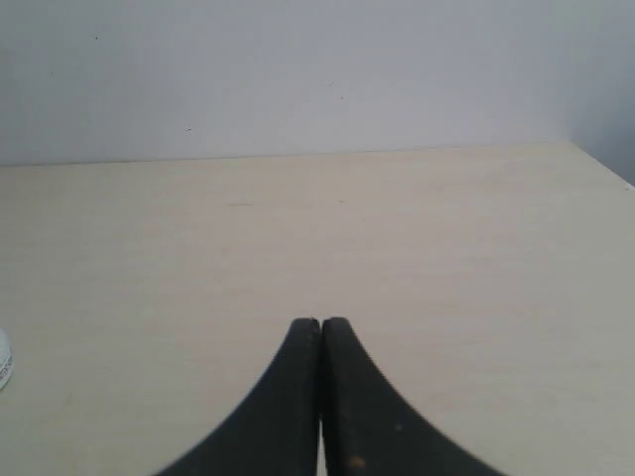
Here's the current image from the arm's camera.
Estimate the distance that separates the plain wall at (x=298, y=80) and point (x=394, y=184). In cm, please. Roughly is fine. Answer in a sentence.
Going straight from the plain wall at (x=298, y=80) to point (x=394, y=184) covers 18 centimetres.
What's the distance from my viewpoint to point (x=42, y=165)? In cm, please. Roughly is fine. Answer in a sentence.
The camera sees point (x=42, y=165) at a depth of 67 centimetres.
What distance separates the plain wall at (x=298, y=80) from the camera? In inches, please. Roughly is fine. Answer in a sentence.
Seen from the camera, the plain wall at (x=298, y=80) lies at a depth of 25 inches.
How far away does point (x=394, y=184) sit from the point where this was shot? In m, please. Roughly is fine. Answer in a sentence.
The estimated depth of point (x=394, y=184) from the camera is 0.61 metres.
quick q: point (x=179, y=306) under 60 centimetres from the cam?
Yes.
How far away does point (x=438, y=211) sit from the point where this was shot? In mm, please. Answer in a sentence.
The distance from the camera to point (x=438, y=211) is 552 millimetres.
